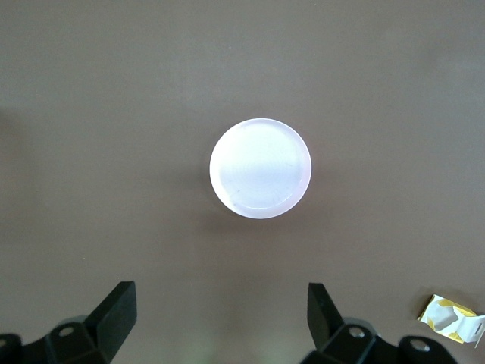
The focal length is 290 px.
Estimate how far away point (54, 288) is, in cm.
59.5
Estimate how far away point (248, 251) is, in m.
0.59
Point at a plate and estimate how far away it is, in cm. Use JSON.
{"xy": [260, 168], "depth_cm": 54.9}
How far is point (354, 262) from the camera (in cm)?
59.5
